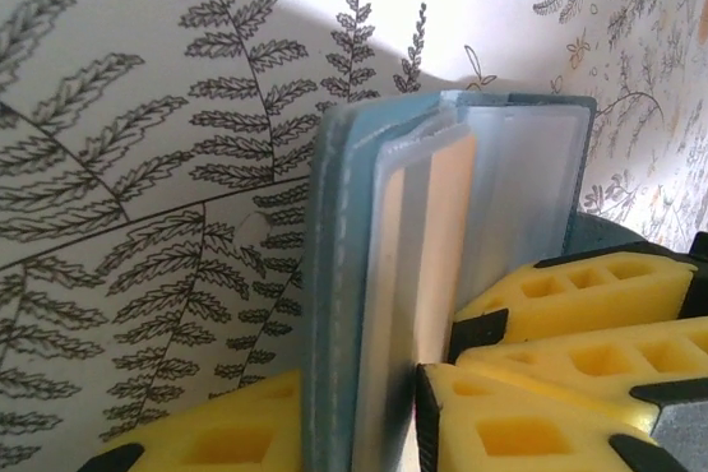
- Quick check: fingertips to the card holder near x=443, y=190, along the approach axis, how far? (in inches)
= 0.6
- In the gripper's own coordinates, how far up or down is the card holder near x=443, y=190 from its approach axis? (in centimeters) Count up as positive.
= +3.3
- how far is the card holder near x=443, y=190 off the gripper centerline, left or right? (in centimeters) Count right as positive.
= +1.2
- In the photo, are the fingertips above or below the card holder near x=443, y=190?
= below
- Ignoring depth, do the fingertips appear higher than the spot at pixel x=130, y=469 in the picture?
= yes
